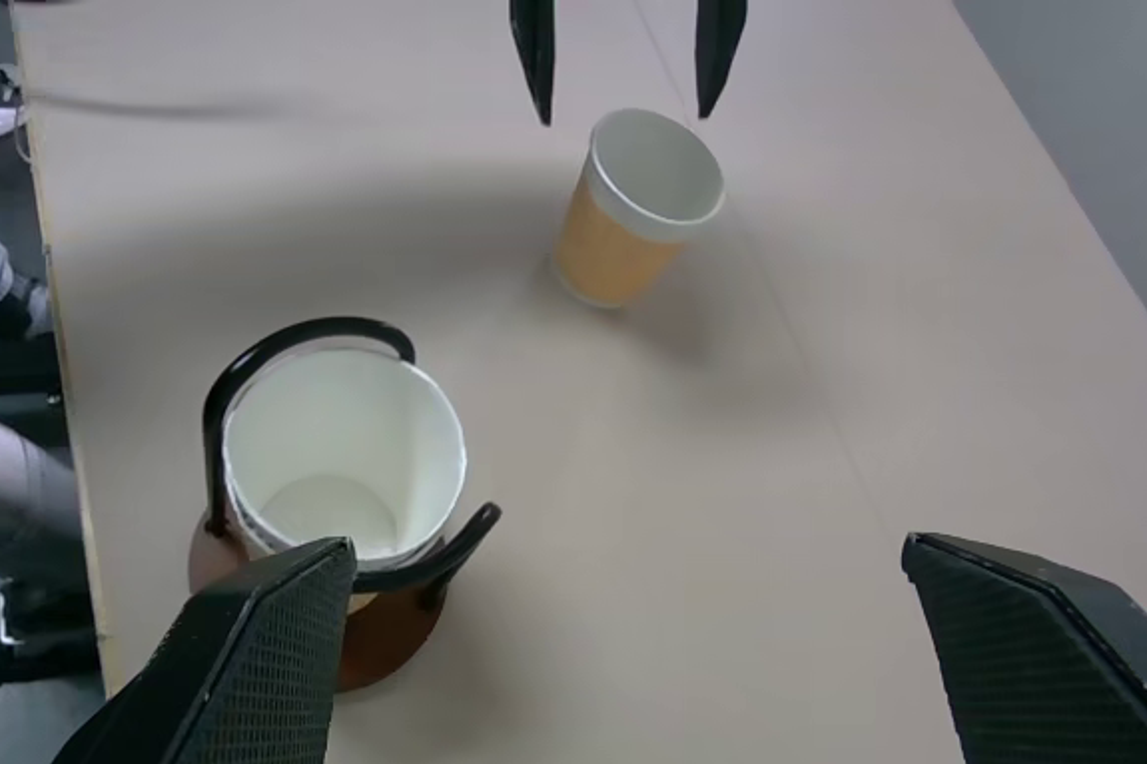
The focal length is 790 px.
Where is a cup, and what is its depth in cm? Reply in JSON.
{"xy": [651, 184], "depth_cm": 43.2}
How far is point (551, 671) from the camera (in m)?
0.359
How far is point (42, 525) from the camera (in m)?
0.536
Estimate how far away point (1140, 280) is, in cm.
65.6
